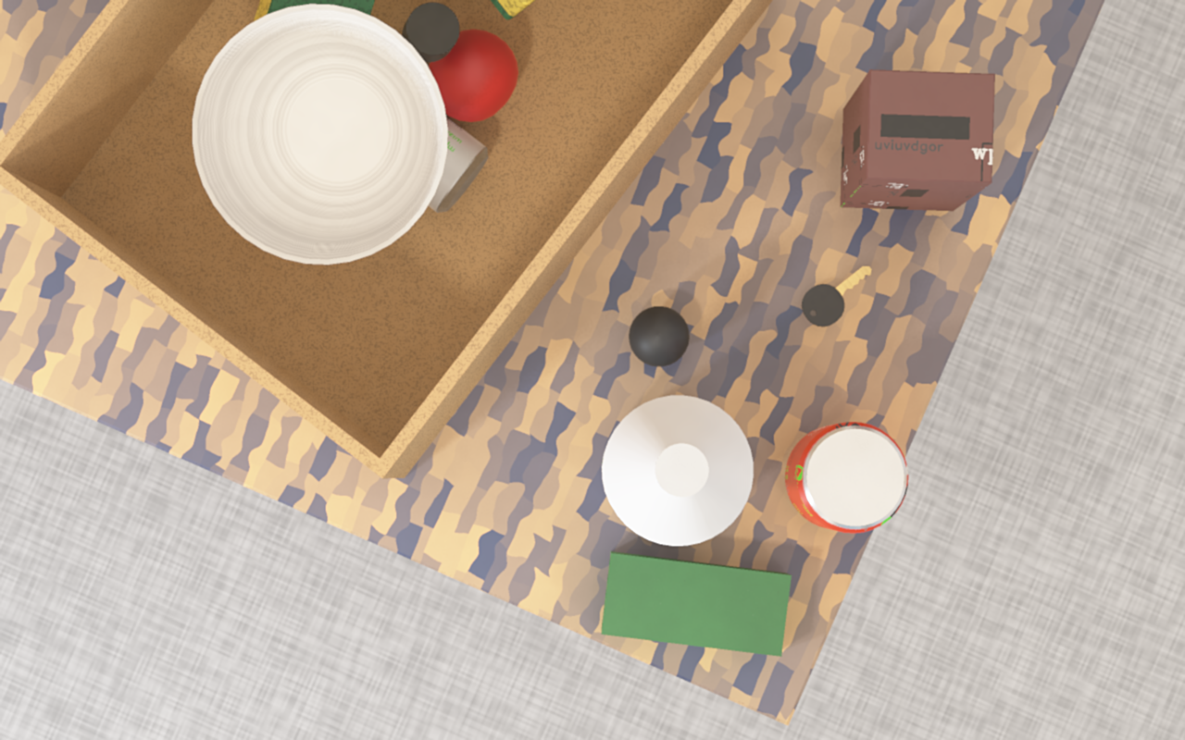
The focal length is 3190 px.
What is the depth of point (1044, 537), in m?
2.76
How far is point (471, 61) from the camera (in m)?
2.04
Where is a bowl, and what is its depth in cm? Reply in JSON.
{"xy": [319, 134], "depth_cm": 196.4}
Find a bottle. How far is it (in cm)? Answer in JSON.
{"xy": [678, 470], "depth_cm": 178.7}
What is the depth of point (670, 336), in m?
2.06
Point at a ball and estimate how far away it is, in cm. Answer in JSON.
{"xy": [658, 336], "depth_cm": 206.0}
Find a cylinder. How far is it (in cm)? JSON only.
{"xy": [431, 30], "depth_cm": 202.0}
